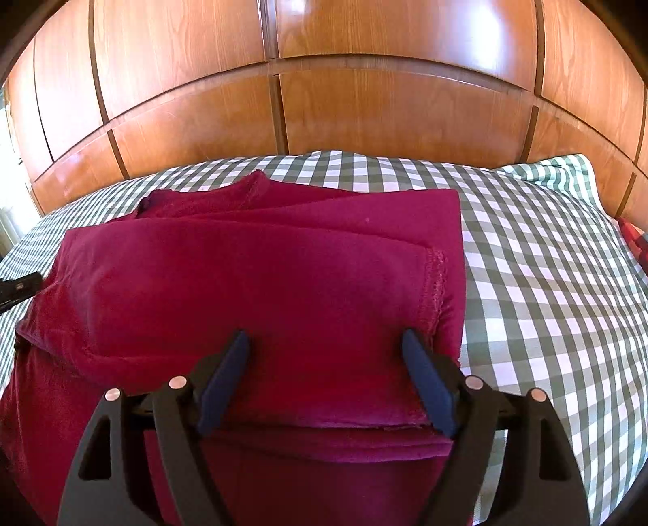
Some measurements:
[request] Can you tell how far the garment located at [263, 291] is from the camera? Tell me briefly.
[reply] About 13 cm from the camera.
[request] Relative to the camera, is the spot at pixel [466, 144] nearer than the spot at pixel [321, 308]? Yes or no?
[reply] no
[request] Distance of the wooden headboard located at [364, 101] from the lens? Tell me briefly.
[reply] Looks like 28 cm.
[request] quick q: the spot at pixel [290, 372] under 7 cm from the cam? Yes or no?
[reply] no
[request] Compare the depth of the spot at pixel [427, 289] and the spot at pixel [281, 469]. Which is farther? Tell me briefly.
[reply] The spot at pixel [427, 289] is more distant.
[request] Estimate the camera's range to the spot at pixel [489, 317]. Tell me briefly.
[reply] Its depth is about 13 cm.
